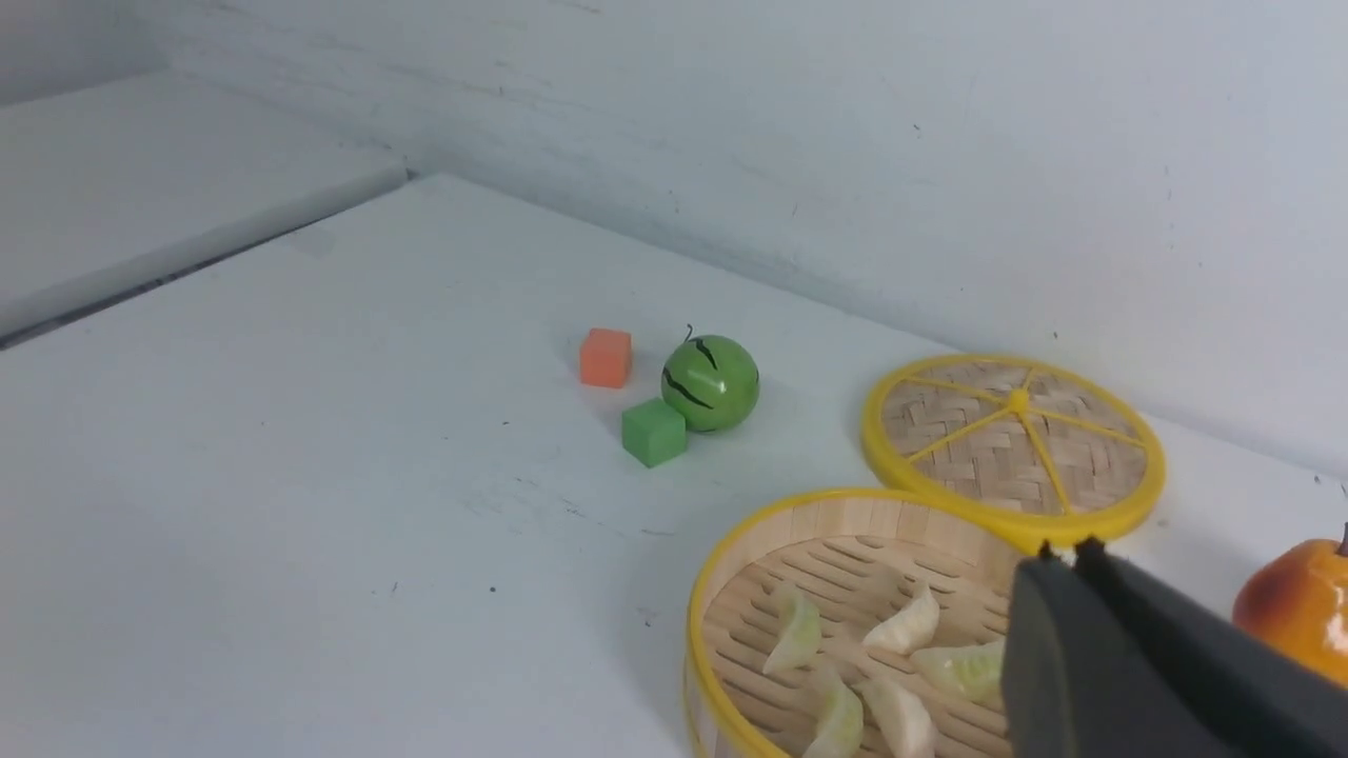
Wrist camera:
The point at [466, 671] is 0.0 centimetres above the work surface.
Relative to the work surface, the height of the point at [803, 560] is 3.5 centimetres.
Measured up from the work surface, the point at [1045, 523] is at 2.8 centimetres.
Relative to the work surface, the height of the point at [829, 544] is 3.6 centimetres.
